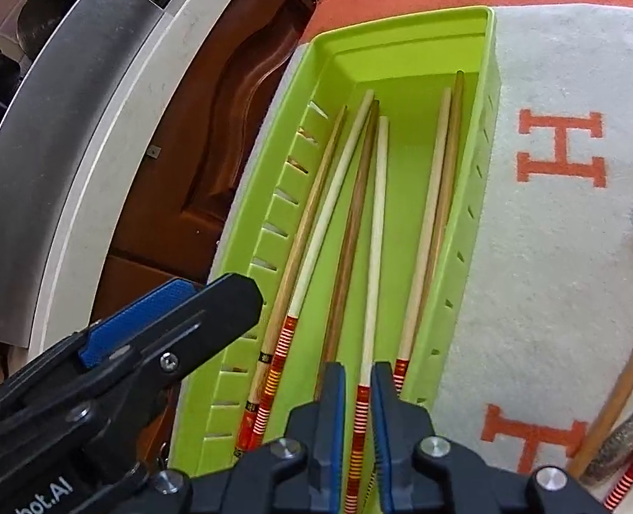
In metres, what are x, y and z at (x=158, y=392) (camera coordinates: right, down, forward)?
(-0.042, 0.035, 0.089)

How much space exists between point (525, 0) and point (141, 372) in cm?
29.1

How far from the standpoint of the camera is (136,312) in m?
0.15

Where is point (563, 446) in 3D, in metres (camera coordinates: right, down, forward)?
(0.098, 0.077, 0.116)

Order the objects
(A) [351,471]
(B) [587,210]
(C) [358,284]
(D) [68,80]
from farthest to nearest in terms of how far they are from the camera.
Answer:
1. (D) [68,80]
2. (C) [358,284]
3. (A) [351,471]
4. (B) [587,210]

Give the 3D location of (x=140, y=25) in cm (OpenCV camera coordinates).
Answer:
(-18.1, -22.9, 29.7)

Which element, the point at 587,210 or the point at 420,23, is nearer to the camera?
the point at 587,210

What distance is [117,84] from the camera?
0.979 ft

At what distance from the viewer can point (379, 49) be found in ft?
0.68

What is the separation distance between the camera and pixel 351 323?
191mm

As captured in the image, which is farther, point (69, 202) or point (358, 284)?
point (69, 202)

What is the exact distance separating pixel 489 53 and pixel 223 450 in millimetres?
252

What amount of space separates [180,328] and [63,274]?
209 mm

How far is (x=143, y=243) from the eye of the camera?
31.4 cm

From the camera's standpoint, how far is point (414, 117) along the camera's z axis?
0.677ft

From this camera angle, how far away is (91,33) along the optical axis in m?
0.26

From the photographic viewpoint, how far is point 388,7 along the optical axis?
10.12 inches

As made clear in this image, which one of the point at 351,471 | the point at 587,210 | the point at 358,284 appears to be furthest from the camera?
the point at 358,284

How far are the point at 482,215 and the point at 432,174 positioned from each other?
0.03 metres

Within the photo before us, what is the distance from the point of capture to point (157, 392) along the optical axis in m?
0.09

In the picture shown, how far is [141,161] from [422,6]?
0.26 metres

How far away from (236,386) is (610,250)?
20.3 cm

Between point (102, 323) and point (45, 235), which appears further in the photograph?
point (45, 235)
